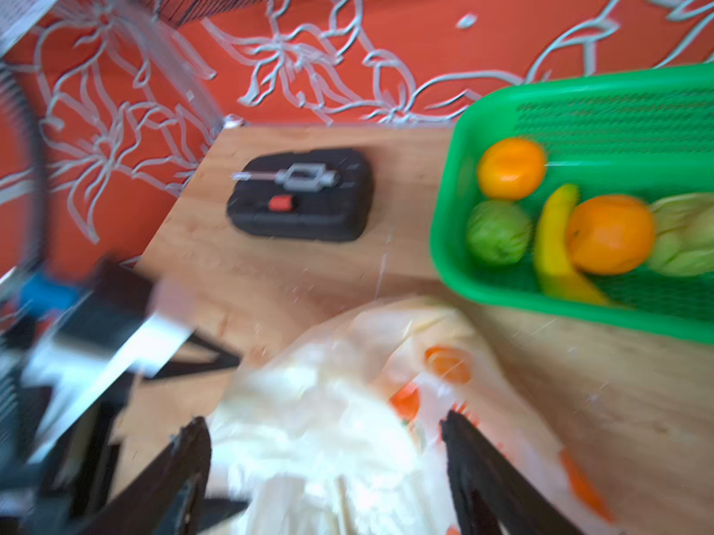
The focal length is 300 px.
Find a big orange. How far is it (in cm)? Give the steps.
Location: (610, 225)
Edge pixels: (610, 195), (610, 274)
Size in pixels = 274 - 195 = 79 px
Physical size ≈ 7.3 cm
Distance = focal length · physical size / size in pixels = 300 · 7.3 / 79 = 27.7 cm
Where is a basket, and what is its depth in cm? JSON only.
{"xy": [652, 134], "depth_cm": 33.3}
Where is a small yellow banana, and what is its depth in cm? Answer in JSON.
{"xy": [562, 281], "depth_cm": 30.8}
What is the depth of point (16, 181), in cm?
52.2
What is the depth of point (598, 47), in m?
0.366
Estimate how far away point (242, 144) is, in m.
0.720
